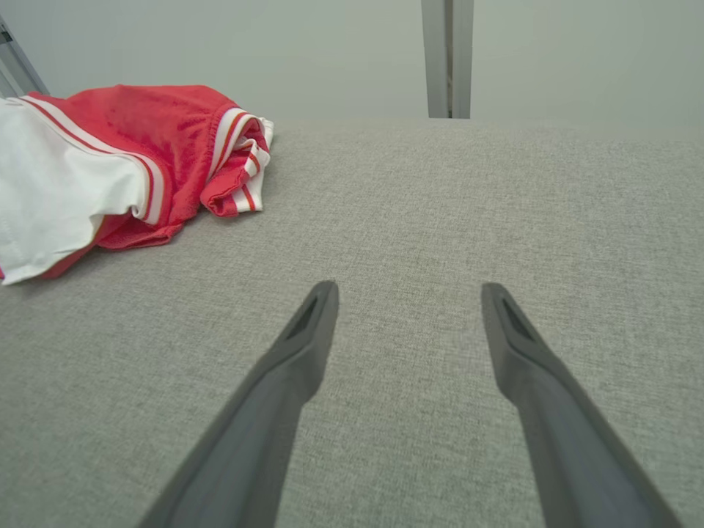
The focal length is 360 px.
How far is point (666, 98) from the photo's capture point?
486 millimetres

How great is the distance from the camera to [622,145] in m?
0.26

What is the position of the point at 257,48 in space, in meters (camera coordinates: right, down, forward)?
(-0.174, -0.404, 0.697)

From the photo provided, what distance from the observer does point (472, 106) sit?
2.018 feet

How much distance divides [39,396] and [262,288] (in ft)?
0.40

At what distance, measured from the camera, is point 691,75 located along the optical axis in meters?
0.46

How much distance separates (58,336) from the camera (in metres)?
0.22

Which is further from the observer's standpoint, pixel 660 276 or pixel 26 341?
pixel 26 341

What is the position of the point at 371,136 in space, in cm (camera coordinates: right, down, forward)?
(1.9, -11.9, 33.7)

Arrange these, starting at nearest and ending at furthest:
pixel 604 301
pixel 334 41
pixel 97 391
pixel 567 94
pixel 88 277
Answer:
1. pixel 604 301
2. pixel 97 391
3. pixel 88 277
4. pixel 567 94
5. pixel 334 41

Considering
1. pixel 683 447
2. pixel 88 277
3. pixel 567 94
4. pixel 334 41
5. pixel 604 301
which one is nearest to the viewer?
pixel 683 447

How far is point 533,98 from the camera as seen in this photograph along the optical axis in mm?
565

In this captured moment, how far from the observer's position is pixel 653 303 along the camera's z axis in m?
0.15

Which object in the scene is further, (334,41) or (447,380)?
(334,41)

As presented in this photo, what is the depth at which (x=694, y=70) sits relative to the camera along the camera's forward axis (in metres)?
0.45

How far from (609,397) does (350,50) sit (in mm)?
668

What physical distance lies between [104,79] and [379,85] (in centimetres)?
66.6

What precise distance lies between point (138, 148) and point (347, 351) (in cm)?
22.8

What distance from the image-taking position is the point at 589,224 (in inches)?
7.66

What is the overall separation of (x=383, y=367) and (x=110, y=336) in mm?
154

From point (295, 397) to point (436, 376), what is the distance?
8.8cm

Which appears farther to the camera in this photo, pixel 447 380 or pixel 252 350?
pixel 252 350

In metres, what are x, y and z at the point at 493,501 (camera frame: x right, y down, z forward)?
(0.047, 0.079, 0.116)
